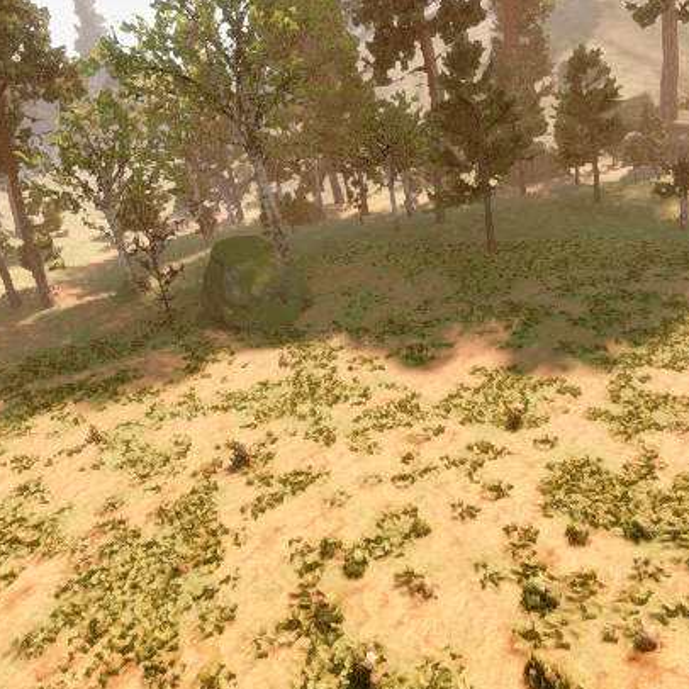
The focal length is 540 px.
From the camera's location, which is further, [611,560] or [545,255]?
[545,255]

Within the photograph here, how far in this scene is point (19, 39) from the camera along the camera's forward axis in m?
35.3

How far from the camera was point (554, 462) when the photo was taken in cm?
1600

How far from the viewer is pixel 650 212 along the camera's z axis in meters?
37.2

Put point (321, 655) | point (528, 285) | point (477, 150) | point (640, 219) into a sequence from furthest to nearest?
point (640, 219) → point (477, 150) → point (528, 285) → point (321, 655)

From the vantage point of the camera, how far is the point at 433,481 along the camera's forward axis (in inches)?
633

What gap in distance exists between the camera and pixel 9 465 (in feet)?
66.8

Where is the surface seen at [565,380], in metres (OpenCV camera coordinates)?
(8.32, 1.23, 20.46)

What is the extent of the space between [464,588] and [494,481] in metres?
3.99

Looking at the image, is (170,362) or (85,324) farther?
(85,324)

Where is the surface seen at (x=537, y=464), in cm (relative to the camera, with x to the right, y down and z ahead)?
(555, 330, 1606)

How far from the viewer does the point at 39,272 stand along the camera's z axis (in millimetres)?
41726

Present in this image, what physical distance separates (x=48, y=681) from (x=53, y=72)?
129ft

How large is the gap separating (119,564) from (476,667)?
29.3 feet

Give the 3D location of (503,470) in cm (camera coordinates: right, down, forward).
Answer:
(455, 347, 1602)

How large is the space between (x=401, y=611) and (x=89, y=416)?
16.5m

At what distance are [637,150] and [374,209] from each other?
25208 millimetres

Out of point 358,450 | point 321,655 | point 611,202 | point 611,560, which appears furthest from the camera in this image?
point 611,202

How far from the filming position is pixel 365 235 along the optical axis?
1624 inches

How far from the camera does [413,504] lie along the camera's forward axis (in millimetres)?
15160

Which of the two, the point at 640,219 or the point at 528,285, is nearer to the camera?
the point at 528,285

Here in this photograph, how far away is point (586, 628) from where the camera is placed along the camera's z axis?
419 inches

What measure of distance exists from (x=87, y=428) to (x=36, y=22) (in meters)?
32.8
